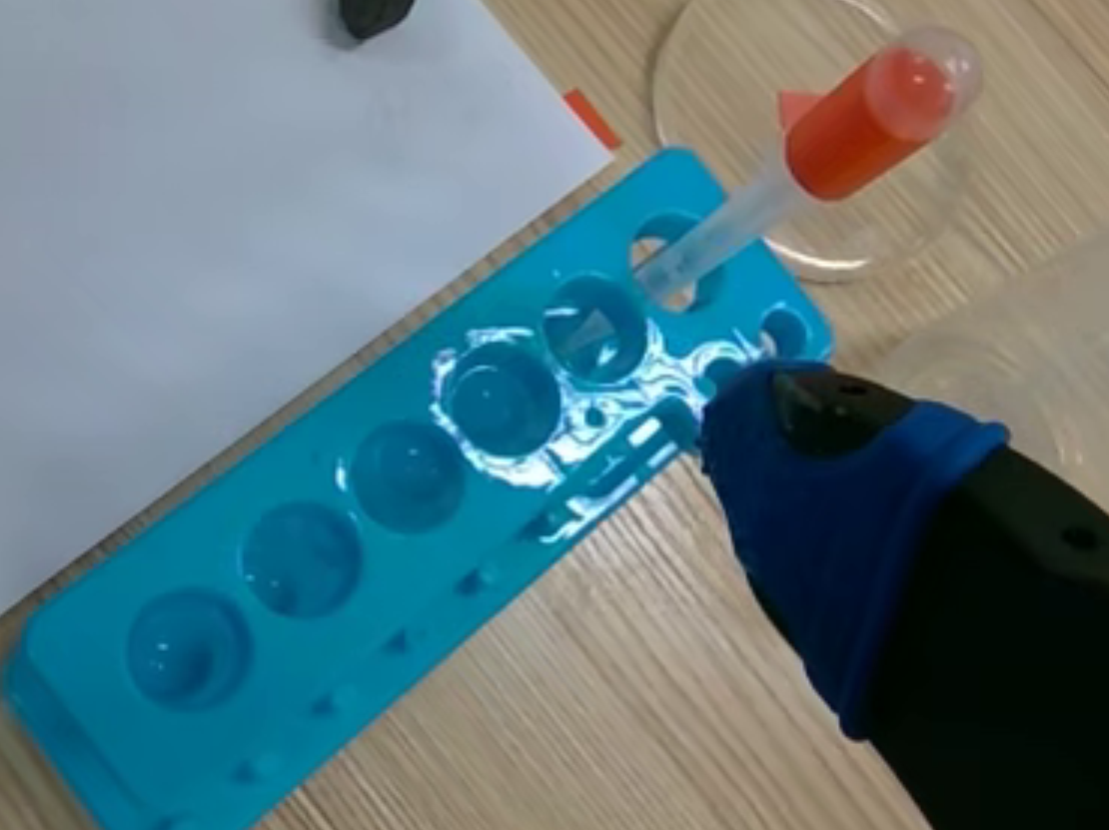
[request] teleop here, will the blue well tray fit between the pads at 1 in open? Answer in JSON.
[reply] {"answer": false}
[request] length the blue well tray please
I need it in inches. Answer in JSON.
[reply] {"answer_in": 6.2}
